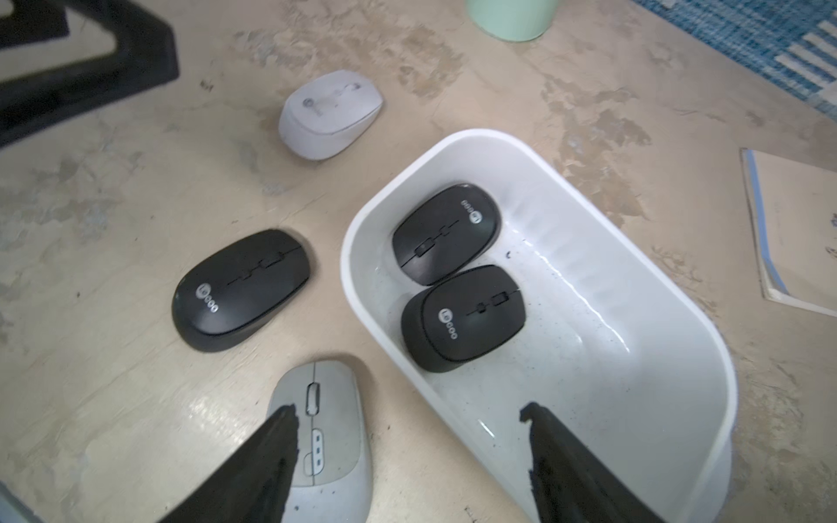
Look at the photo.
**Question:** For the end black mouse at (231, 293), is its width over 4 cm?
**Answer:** Yes.

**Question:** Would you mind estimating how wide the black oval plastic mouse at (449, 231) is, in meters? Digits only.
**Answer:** 0.058

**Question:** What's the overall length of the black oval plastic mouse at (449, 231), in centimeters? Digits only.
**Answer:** 9.2

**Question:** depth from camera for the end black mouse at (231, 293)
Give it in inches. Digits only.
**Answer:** 8.0

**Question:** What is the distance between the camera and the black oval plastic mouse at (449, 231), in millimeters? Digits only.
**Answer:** 233

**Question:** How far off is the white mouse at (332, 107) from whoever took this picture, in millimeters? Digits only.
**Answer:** 256

